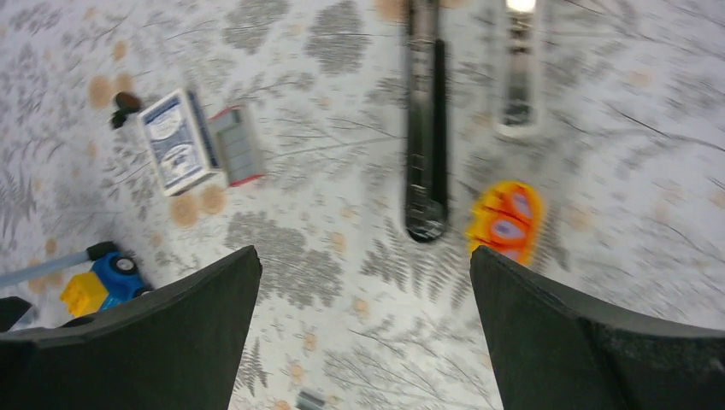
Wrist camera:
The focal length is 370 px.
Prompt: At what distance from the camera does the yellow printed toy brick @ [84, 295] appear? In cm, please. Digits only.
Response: 36.0

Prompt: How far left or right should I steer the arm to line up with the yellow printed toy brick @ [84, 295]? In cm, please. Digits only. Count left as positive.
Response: 27.7

